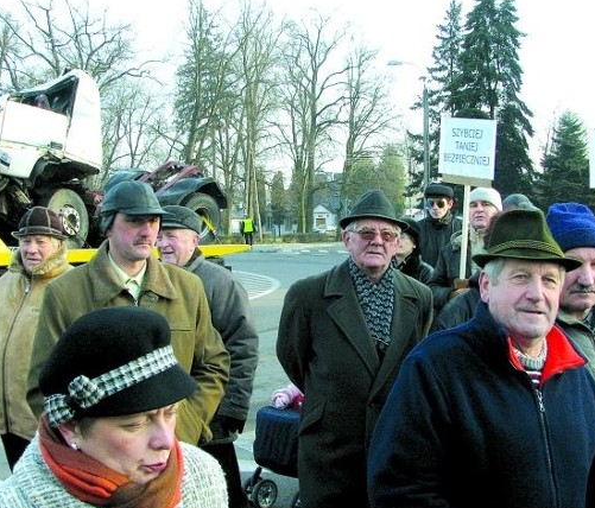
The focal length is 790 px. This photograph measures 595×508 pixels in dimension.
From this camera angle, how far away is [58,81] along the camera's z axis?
14.8 metres

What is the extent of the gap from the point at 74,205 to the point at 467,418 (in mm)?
13162

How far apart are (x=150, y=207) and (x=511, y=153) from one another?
43.2 metres

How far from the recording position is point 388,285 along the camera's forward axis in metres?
3.55

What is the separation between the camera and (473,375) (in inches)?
93.3

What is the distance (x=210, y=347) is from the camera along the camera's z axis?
3.54m

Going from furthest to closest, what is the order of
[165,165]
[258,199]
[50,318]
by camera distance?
[258,199], [165,165], [50,318]

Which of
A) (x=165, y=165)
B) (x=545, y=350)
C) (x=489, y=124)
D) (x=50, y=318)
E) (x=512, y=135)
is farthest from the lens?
(x=512, y=135)

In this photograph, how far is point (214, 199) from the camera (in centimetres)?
1710

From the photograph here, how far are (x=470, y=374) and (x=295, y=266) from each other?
95.1 feet

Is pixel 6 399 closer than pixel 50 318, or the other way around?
pixel 50 318

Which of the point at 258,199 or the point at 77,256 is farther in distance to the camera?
the point at 258,199

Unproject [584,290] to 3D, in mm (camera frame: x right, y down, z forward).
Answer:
(1046, 132, 2899)

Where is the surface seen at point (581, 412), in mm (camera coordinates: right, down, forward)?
(872, 488, 2445)

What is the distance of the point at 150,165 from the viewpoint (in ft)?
164

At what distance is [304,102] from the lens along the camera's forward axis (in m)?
61.1

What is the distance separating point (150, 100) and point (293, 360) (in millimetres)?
45922

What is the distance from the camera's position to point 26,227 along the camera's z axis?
4.41m

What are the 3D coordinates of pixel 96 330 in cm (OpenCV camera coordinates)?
(-45, 17, 176)

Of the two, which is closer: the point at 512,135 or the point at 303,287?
the point at 303,287

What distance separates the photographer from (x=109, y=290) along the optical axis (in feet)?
10.8

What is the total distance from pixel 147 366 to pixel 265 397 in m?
7.11

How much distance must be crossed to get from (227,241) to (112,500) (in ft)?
139
